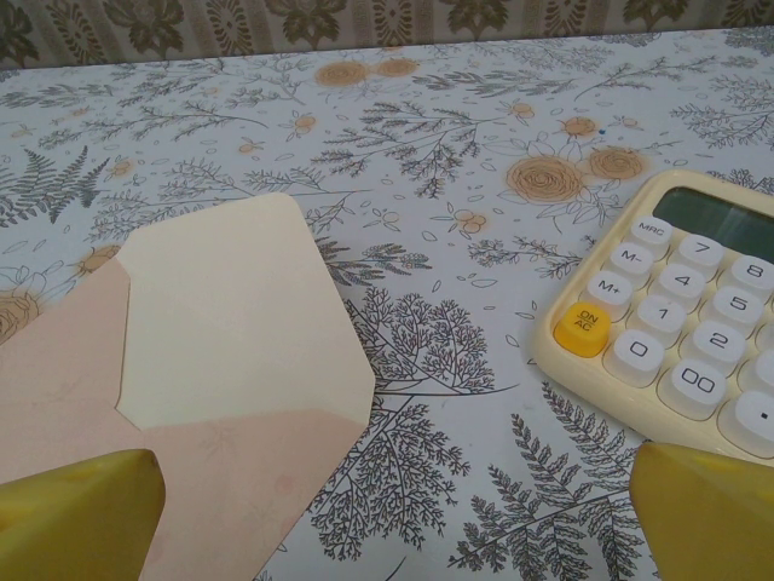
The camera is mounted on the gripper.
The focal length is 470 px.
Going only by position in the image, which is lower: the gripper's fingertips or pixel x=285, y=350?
The gripper's fingertips.
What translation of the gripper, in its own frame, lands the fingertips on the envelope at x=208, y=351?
Left by 0.077 meters, down by 0.035 meters, forward by 0.100 meters.
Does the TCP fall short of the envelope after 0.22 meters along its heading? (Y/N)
N.
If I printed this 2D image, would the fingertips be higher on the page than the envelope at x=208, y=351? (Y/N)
N.
